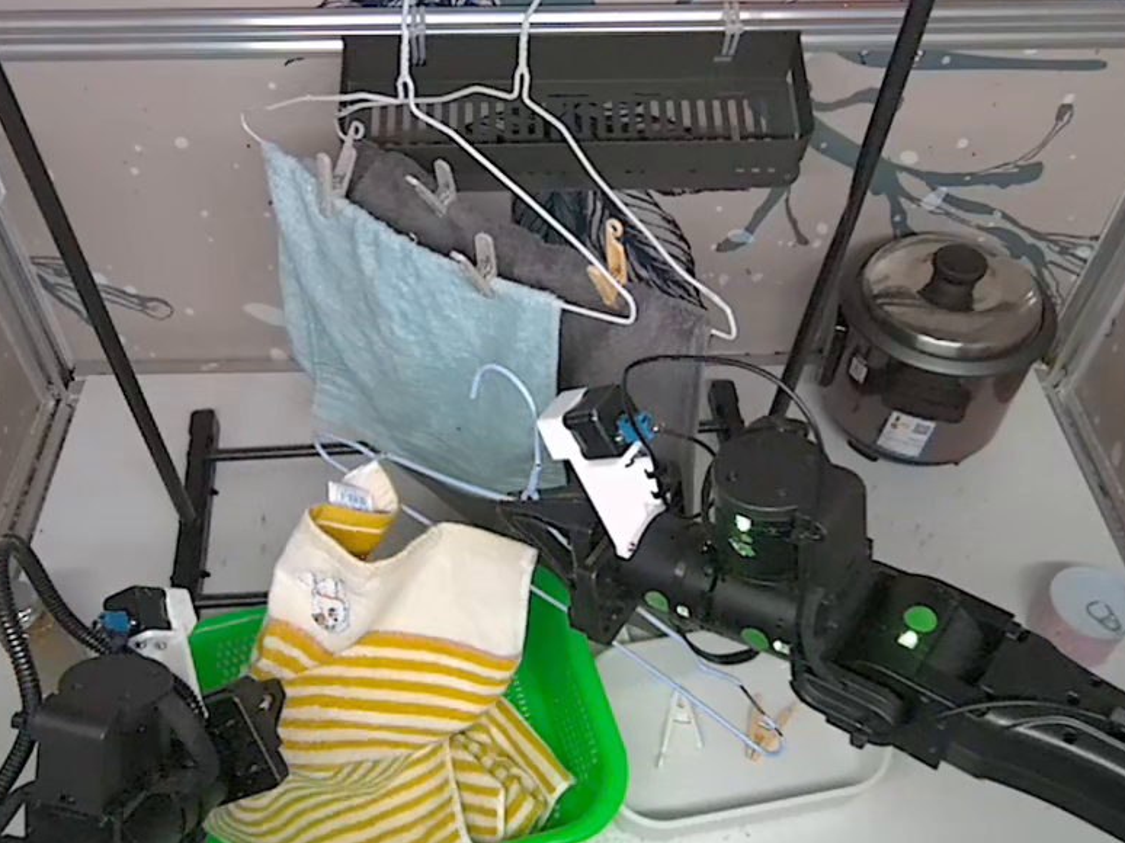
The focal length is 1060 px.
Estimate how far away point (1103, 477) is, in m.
1.193
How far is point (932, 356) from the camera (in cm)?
101.6
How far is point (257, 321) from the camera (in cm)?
123.5
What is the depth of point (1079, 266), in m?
1.187
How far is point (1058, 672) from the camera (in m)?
0.496
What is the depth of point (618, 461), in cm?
55.4
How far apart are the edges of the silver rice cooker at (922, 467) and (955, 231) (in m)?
0.237
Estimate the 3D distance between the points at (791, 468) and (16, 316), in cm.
98.3
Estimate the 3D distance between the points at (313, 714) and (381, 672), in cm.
6.0
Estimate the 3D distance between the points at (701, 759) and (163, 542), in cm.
56.7
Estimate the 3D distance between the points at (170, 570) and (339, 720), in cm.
36.2
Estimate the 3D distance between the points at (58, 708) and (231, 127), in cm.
52.1
